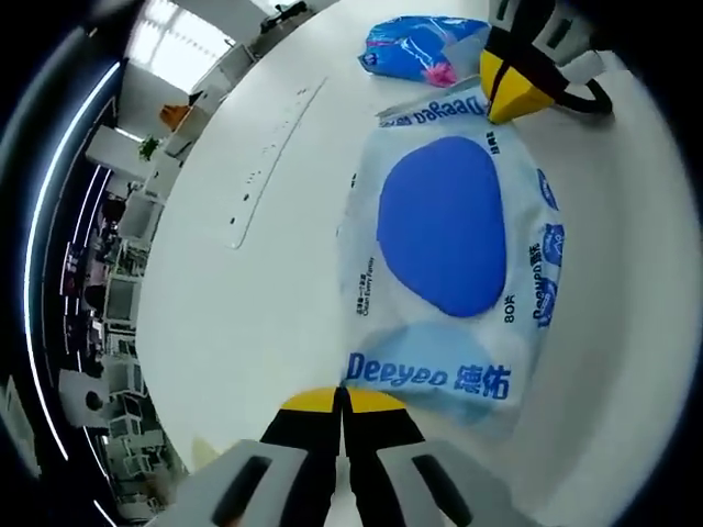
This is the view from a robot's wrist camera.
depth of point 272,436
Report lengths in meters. It's roughly 0.065 m from the lens.
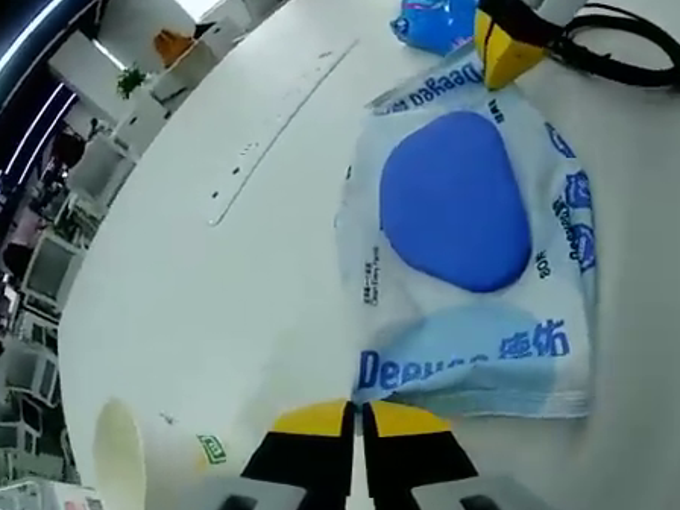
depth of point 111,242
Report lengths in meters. It's roughly 0.529 m from the lens.
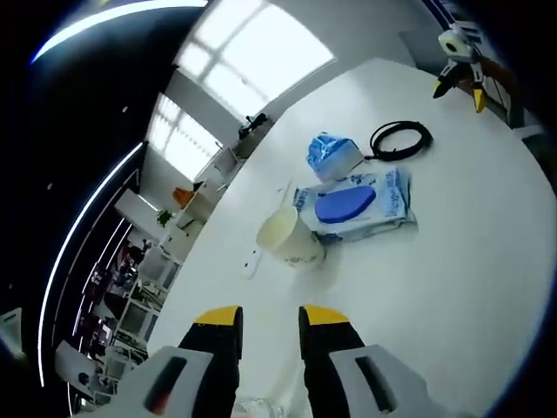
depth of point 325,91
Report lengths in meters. It's roughly 1.107 m from the lens.
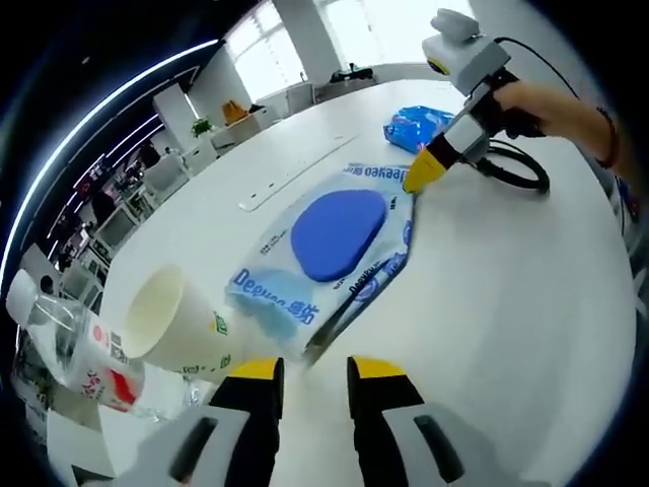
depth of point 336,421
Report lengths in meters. It's roughly 0.110 m from the lens.
